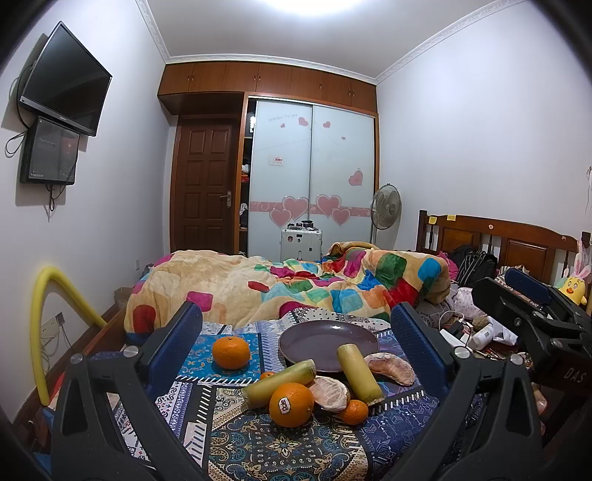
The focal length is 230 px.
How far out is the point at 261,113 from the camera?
2104mm

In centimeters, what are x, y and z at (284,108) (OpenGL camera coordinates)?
(-13.4, 138.3, -214.0)

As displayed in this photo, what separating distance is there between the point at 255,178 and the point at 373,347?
6.788 feet

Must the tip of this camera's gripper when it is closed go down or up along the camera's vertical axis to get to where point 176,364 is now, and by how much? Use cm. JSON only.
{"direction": "down", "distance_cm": 2.0}

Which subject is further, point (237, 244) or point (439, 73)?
point (237, 244)

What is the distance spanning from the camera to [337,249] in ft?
4.502

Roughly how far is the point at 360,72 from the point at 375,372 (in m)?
2.938

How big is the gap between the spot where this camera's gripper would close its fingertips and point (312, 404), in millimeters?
196

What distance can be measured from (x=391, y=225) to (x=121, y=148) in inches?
98.55

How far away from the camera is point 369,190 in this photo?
7.996 ft

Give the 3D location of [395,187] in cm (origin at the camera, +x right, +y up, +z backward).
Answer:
(100.7, 51.8, -212.9)

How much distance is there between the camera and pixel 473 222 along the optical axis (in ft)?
3.875

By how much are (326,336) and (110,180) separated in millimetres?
1795

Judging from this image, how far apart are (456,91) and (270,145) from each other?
1.834 metres

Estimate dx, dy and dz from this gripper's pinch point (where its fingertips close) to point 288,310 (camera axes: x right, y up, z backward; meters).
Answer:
(-0.024, -0.173, -0.505)

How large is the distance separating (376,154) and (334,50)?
129.5 cm

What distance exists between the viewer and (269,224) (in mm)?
2278

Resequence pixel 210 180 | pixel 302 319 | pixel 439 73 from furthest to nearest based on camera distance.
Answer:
1. pixel 210 180
2. pixel 439 73
3. pixel 302 319

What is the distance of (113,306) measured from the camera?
1.275m

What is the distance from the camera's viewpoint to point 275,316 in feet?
2.063

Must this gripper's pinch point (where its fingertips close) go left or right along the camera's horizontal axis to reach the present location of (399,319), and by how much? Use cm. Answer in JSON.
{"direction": "right", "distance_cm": 5.3}

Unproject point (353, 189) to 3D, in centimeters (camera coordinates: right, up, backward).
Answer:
(61.4, 53.1, -239.8)

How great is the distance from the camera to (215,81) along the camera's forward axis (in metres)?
1.884

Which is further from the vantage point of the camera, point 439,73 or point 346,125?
point 346,125

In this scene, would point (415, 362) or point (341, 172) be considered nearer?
point (415, 362)

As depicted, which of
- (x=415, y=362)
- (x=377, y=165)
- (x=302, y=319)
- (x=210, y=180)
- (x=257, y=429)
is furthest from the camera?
(x=210, y=180)

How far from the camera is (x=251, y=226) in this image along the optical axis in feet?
7.372
